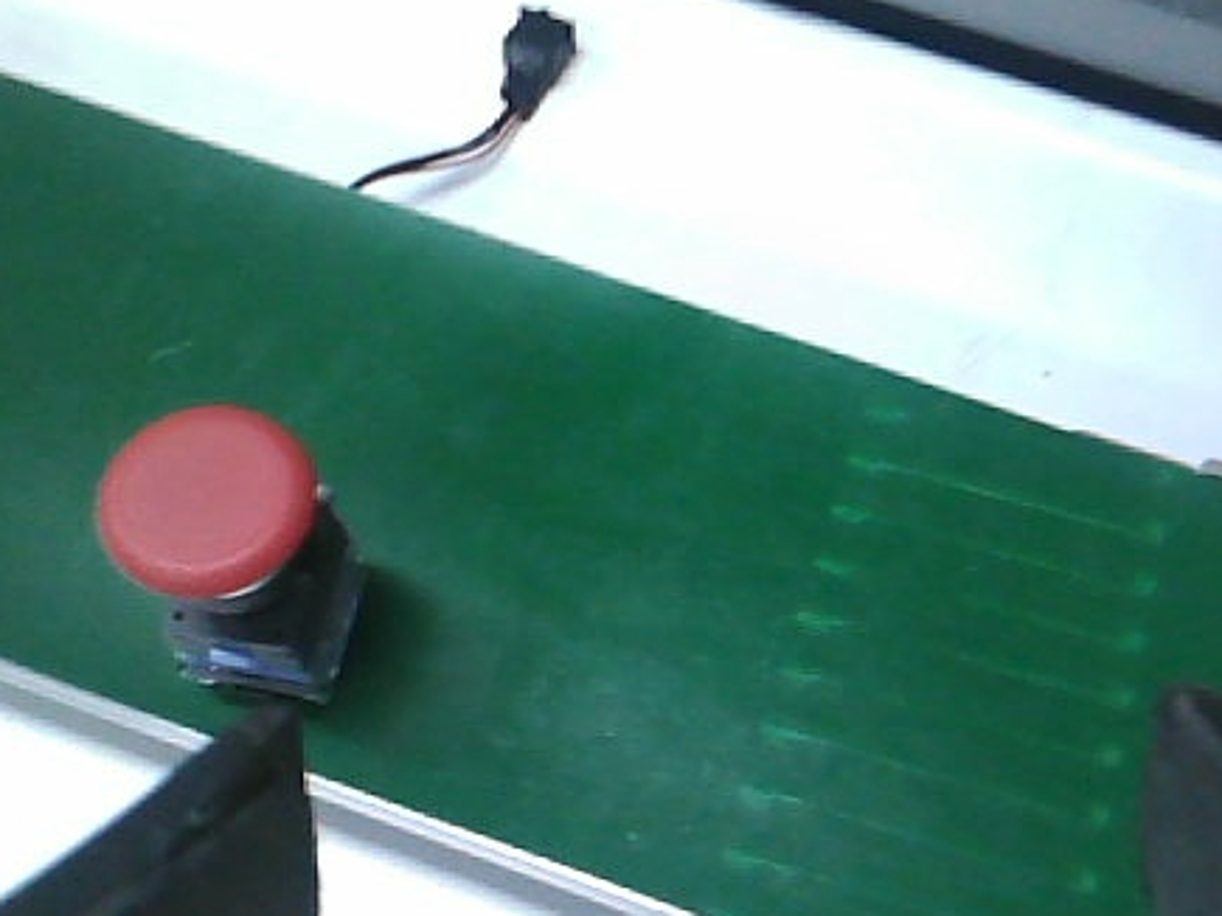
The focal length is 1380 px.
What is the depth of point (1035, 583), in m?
0.34
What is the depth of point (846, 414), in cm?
35.4
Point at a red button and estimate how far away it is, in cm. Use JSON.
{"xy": [209, 498], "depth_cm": 26.1}
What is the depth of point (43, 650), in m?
0.31
